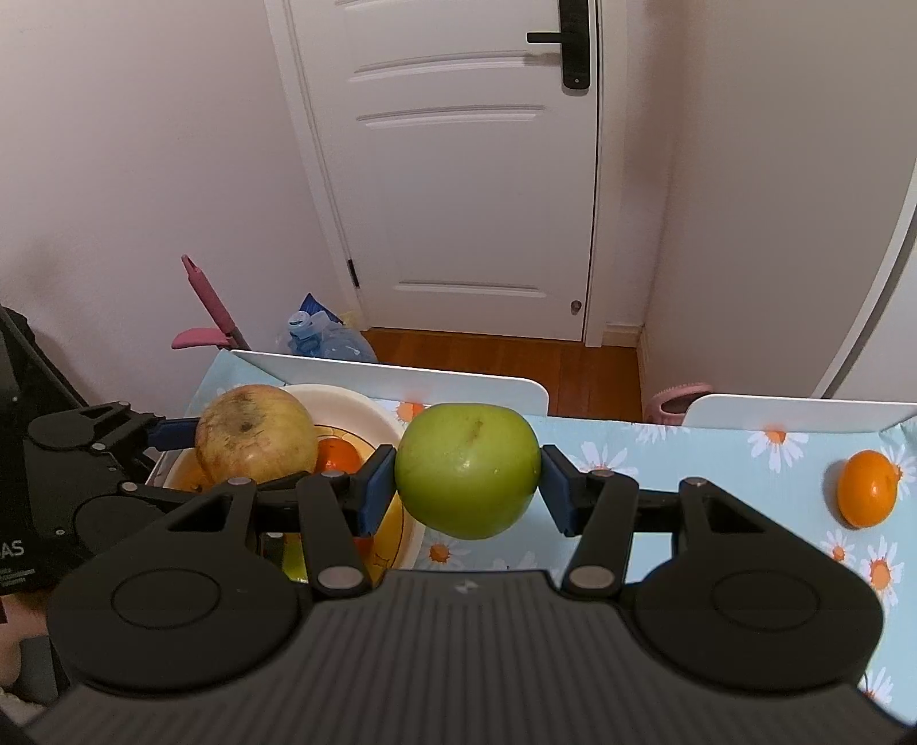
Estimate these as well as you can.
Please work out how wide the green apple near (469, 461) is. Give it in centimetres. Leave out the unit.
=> 4.4
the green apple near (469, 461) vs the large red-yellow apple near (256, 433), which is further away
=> large red-yellow apple
